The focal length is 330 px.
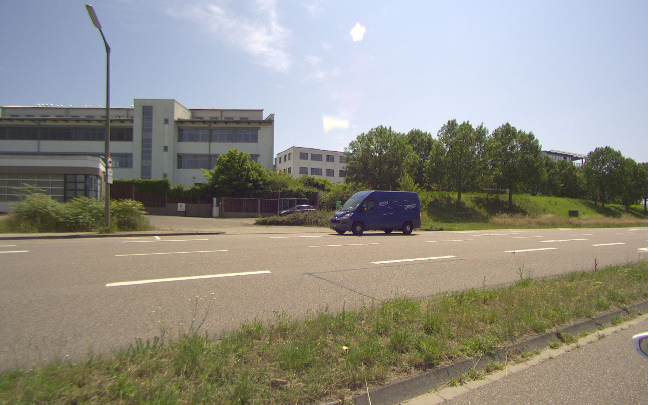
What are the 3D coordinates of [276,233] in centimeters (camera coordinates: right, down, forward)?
(-238, 131, 1581)

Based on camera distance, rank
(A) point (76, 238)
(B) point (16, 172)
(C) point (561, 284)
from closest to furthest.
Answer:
(C) point (561, 284), (A) point (76, 238), (B) point (16, 172)

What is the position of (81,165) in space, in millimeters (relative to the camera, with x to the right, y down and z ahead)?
(-19112, -2959, 25925)

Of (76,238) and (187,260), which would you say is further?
(76,238)

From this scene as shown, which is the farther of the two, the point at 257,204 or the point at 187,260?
the point at 257,204

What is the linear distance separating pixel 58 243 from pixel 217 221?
1274cm

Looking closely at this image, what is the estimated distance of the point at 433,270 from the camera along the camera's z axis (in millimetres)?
7484

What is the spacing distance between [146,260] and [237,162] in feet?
107

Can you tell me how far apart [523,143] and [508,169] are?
373 cm

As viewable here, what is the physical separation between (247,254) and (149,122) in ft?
177

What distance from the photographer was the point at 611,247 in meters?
12.8

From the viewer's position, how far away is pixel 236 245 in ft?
36.3

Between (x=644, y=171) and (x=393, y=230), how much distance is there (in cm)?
6898

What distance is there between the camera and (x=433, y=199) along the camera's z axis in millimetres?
39806

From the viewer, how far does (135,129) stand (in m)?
49.5

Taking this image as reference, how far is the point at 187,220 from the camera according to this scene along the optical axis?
24123mm

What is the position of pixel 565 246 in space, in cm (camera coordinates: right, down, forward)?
(911, 153, 1266)

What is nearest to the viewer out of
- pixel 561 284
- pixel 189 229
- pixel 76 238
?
pixel 561 284

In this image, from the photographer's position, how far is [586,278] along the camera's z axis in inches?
247

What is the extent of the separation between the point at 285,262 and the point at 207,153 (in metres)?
46.7

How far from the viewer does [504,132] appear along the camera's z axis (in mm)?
44801

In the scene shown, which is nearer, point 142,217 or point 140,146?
point 142,217

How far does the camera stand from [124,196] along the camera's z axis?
17.9 metres
